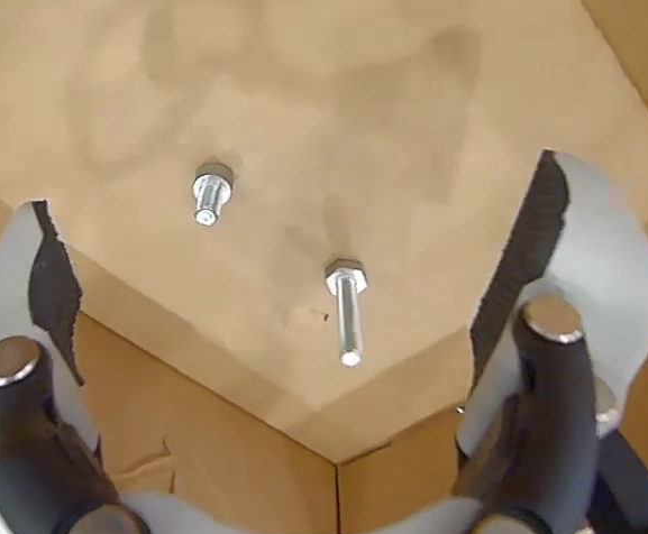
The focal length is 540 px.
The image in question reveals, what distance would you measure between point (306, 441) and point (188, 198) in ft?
0.486

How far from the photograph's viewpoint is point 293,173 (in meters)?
0.174

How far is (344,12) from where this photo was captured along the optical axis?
140 mm

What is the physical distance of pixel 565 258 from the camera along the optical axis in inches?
3.60

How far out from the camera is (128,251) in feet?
0.640

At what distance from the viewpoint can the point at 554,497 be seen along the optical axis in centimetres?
6.9

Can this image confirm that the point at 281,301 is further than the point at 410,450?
No

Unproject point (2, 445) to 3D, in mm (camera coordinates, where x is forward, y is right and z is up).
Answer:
(73, -43, -23)

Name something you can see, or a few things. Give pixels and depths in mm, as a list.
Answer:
- long bolt (346, 309): 195 mm
- short bolt (212, 193): 167 mm

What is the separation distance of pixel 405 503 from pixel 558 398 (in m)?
0.196

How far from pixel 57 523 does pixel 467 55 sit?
0.142 m

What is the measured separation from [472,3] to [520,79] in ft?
0.093

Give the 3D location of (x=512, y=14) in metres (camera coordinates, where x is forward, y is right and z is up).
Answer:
(0.140, 0.051, 0.070)

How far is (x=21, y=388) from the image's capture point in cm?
8.1

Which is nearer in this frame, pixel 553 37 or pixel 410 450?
pixel 553 37

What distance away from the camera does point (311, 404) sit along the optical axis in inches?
10.12

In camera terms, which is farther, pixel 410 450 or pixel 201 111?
pixel 410 450

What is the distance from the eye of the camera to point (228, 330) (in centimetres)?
22.3
